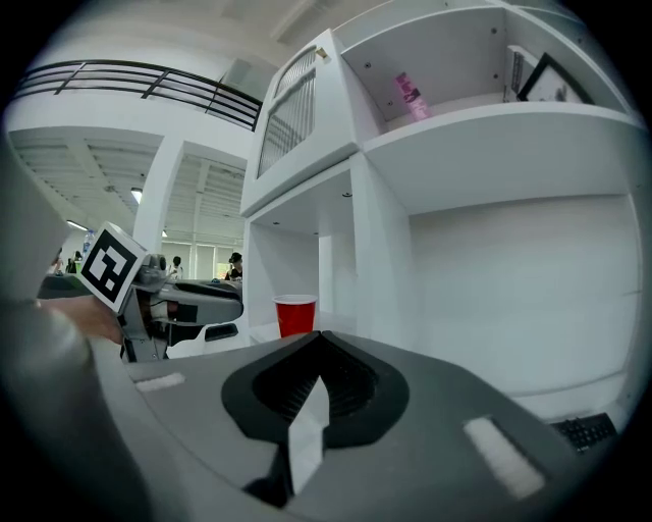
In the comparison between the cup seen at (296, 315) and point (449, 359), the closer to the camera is the cup seen at (296, 315).
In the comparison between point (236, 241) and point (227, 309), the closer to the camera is point (227, 309).
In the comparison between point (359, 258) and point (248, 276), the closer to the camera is point (359, 258).
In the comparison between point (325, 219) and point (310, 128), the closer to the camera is point (310, 128).
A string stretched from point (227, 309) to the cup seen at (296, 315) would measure 0.095 meters.
